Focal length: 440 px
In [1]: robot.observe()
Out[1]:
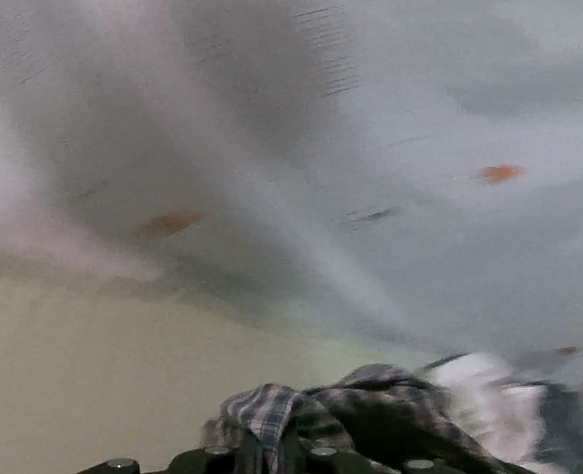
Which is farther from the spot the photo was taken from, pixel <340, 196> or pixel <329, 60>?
pixel <340, 196>
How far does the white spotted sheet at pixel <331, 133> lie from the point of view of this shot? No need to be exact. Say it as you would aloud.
fifty centimetres
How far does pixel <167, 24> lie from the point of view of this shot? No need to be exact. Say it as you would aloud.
forty centimetres
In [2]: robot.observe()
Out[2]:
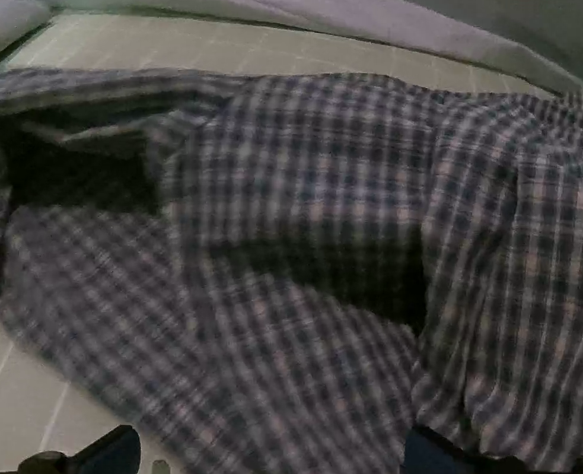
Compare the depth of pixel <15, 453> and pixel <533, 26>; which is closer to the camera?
pixel <15, 453>
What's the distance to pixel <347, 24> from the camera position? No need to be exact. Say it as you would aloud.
thirty-five centimetres
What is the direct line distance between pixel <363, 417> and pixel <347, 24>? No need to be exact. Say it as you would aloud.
thirty-two centimetres
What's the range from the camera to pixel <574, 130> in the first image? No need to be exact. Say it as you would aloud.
fifty-five centimetres
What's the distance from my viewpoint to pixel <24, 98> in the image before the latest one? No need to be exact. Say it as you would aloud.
forty-one centimetres
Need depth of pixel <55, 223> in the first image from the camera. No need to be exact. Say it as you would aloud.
forty-nine centimetres
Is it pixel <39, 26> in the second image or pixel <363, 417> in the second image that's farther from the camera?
pixel <39, 26> in the second image
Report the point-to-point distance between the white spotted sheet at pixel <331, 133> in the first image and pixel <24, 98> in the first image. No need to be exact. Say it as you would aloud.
thirty-four centimetres
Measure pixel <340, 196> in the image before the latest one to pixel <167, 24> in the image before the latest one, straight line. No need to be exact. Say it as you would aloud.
twenty-nine centimetres
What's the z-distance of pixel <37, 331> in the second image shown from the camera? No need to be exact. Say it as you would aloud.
sixteen centimetres
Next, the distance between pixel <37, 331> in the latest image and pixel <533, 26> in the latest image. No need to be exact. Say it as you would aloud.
forty-eight centimetres
